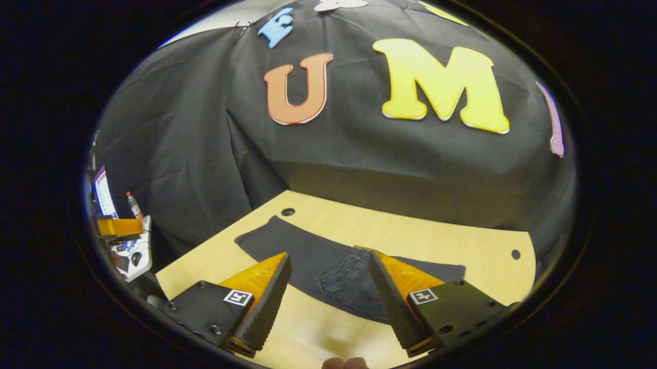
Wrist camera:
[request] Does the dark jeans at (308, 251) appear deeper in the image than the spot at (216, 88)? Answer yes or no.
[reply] No
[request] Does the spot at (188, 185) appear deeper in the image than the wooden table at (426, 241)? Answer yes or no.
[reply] Yes
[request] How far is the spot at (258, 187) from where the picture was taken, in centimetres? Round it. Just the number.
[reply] 83
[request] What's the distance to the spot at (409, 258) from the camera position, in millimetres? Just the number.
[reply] 369
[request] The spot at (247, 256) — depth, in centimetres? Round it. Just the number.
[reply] 41
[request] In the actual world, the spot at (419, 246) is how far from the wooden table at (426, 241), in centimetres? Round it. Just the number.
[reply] 3
